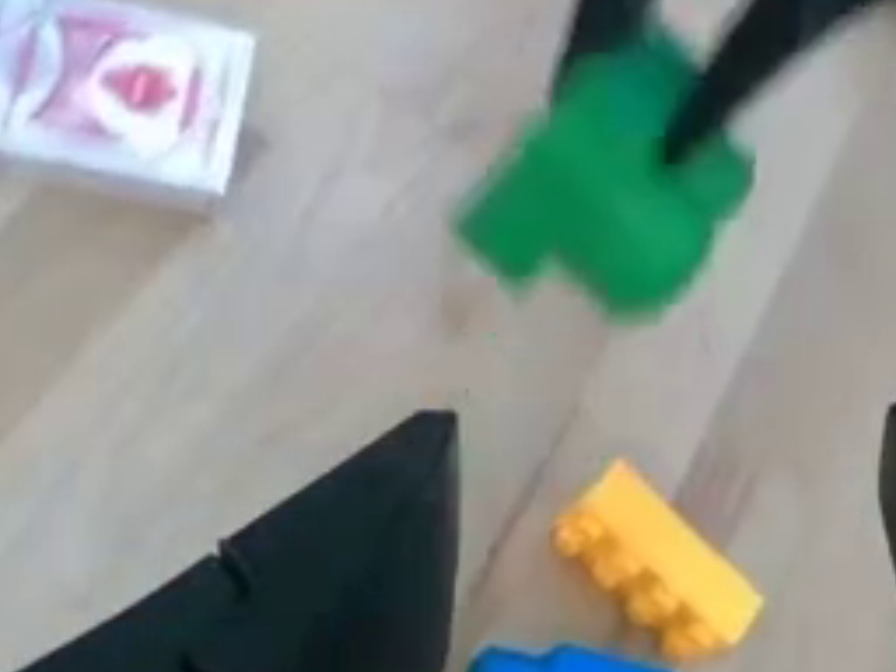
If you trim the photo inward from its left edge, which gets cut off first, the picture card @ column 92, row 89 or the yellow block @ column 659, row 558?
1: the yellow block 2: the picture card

2: the picture card

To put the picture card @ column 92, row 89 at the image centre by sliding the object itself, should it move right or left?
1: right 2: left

1: right

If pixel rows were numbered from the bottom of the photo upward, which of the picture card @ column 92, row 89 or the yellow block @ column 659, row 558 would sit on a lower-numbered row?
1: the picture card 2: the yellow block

2: the yellow block

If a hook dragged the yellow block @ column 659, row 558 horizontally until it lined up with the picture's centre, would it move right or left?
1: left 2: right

1: left

